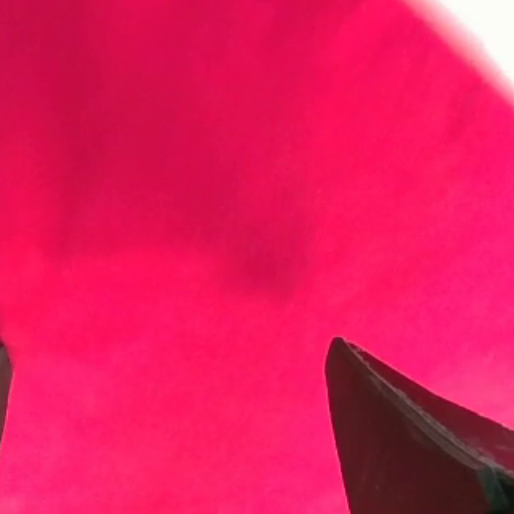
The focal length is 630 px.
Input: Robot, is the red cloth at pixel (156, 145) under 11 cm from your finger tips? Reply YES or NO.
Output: YES
